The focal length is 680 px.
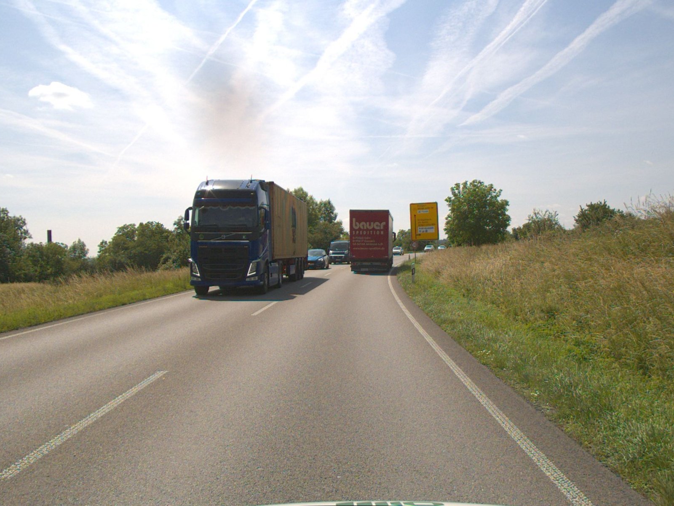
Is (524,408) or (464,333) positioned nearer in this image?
(524,408)

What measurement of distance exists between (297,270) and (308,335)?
2173 centimetres

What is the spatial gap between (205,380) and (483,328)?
19.5ft

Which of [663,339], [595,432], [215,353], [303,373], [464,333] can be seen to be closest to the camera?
[595,432]

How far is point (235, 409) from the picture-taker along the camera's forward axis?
662 cm

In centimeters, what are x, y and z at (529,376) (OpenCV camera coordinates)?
(228, 139, 800)

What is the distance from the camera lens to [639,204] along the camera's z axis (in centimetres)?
1563

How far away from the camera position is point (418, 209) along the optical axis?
61.6 meters

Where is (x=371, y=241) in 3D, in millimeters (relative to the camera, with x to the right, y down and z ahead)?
(2197, -711, 43114)

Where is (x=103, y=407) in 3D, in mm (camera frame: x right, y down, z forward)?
(-2242, 1417, 6604)

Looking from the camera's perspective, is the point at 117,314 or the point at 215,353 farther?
the point at 117,314

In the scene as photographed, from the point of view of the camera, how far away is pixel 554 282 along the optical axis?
15.4m

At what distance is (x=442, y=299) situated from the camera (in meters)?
19.3

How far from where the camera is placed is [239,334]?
1251 centimetres

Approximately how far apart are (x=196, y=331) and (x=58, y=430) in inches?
285

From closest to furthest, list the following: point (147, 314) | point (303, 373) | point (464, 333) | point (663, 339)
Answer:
point (663, 339) → point (303, 373) → point (464, 333) → point (147, 314)

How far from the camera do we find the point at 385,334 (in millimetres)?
12381

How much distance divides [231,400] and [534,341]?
566 centimetres

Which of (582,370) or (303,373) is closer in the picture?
(582,370)

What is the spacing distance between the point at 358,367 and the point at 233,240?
15.5 m

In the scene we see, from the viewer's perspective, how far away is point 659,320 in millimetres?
8846

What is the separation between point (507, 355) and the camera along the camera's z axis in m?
9.39

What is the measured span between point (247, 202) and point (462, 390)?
56.2 ft
